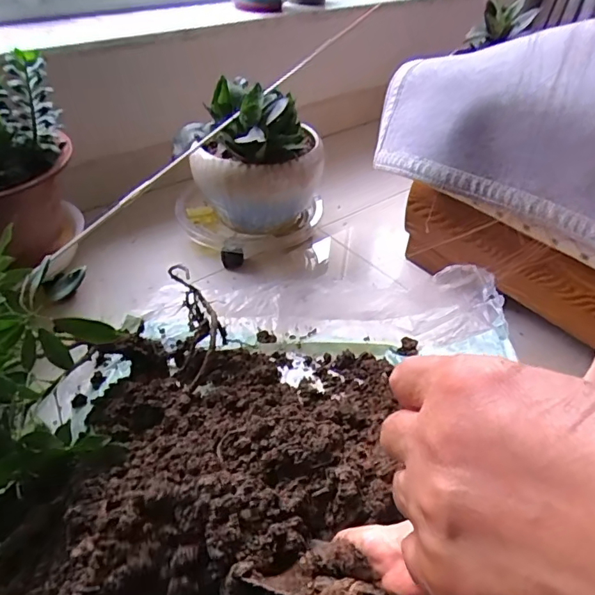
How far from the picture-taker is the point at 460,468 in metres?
0.146

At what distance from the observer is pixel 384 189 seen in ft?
3.877

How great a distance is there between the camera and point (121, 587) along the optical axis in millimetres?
459

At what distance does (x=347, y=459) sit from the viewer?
0.546 m

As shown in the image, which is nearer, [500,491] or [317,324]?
[500,491]

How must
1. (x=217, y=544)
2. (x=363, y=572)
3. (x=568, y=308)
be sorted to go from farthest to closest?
(x=568, y=308) > (x=217, y=544) > (x=363, y=572)

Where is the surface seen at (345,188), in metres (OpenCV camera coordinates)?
(0.113, -0.256, 1.157)

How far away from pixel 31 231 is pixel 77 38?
542mm

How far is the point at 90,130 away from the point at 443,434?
1300 mm

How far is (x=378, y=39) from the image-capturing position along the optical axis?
4.344 feet

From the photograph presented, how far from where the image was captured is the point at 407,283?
3.538 feet

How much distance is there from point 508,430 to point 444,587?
0.048m

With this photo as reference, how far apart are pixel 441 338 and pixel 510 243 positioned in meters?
0.184

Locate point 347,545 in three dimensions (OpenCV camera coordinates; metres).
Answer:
(0.042, 0.209, 0.416)

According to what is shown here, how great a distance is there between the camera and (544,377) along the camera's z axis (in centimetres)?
14.9

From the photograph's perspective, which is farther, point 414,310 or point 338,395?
point 414,310

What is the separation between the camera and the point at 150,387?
691 millimetres

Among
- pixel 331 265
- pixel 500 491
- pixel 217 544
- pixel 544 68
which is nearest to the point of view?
pixel 500 491

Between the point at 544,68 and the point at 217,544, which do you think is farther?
the point at 544,68

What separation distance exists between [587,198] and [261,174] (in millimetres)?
472

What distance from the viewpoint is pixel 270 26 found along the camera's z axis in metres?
1.092

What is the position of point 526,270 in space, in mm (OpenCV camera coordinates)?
(365, -42, 786)

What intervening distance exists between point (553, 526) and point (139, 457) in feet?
1.823
